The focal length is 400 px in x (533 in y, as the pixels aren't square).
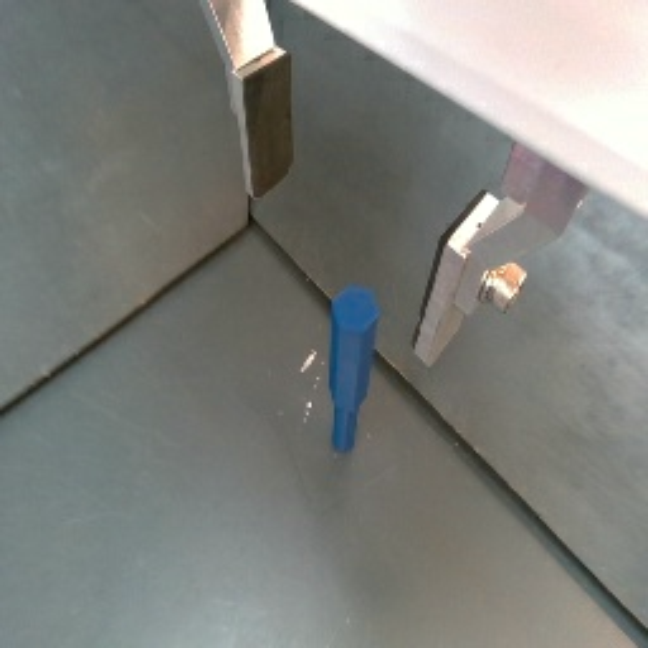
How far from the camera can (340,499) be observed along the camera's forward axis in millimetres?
248

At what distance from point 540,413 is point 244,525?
18.6cm

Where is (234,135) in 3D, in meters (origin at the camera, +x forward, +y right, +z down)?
(0.348, -0.072, -0.127)

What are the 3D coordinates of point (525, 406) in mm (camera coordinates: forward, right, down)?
(241, 128, 37)

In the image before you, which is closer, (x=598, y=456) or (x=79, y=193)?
(x=598, y=456)

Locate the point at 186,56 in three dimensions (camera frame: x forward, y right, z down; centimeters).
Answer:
(31.9, -10.6, -16.5)

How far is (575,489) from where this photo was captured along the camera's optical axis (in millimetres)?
226

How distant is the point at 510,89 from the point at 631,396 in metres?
0.211

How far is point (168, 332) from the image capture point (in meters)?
0.309

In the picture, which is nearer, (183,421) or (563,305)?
(563,305)

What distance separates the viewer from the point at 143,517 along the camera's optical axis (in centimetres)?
24.1

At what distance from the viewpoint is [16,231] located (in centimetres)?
26.8

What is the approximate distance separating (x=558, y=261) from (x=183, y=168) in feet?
0.915

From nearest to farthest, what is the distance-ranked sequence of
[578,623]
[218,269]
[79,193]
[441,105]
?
[578,623] < [441,105] < [79,193] < [218,269]

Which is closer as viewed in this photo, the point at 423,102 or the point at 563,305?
the point at 563,305

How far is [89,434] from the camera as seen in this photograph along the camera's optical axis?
267 millimetres

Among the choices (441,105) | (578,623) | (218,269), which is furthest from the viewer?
(218,269)

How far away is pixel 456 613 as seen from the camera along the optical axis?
218mm

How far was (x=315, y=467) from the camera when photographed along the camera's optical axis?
258 millimetres

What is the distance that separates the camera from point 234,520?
0.241 meters

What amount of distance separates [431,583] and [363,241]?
179 mm

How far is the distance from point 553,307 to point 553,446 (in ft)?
0.204

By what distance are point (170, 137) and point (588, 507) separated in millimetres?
347
